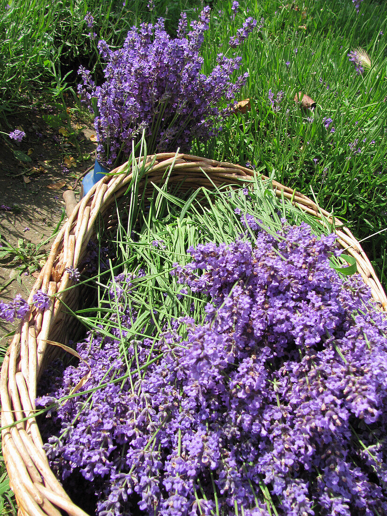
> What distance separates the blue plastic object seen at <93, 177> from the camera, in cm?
Maybe 81.5 centimetres.
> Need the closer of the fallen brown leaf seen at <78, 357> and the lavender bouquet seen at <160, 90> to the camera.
The fallen brown leaf is nearer the lens.
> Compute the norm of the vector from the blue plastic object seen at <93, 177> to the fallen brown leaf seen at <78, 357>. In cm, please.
Approximately 35.5 centimetres.
